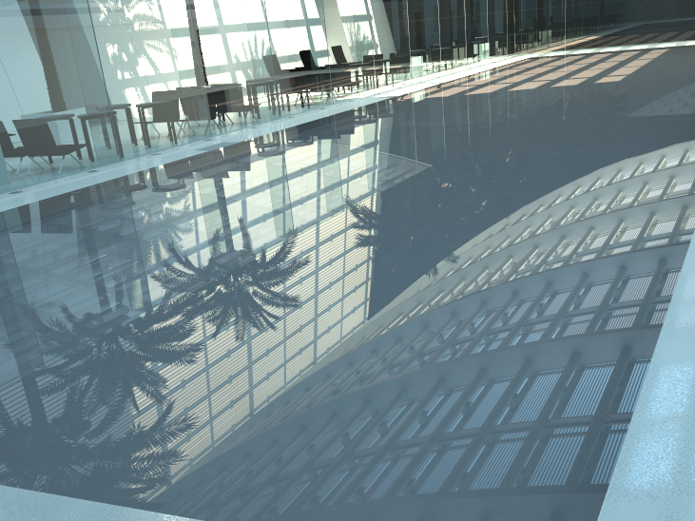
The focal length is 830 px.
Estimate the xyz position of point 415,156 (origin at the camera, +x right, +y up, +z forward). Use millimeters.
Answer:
(993, 1483, 12648)

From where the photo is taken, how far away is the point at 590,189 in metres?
9.07

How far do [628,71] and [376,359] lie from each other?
2142cm

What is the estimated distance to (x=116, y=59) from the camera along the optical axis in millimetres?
15090

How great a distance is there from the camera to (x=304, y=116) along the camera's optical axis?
2025cm

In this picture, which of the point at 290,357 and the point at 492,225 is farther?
the point at 492,225

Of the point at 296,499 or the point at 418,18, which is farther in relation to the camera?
the point at 418,18

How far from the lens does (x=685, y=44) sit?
3451 centimetres

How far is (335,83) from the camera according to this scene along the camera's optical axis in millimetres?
22597

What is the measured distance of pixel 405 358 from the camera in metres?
4.84

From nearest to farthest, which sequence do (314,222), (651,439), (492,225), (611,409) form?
(651,439) < (611,409) < (492,225) < (314,222)

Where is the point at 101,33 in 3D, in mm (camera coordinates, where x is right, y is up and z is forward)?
(-4053, 3647, 14768)

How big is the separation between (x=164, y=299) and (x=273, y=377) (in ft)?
6.88

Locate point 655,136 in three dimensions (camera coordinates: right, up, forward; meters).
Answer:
(4.38, 1.72, 12.24)

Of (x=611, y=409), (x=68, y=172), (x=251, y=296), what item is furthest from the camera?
(x=68, y=172)

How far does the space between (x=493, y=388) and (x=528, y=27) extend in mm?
35810

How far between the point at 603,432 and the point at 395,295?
101 inches

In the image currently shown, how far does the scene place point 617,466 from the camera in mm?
3389

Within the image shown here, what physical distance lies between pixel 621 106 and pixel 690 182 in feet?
25.0

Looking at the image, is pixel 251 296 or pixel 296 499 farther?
pixel 251 296

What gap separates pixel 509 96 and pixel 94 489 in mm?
18120

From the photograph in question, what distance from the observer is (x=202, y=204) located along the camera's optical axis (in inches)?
412

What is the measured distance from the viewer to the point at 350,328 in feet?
17.9
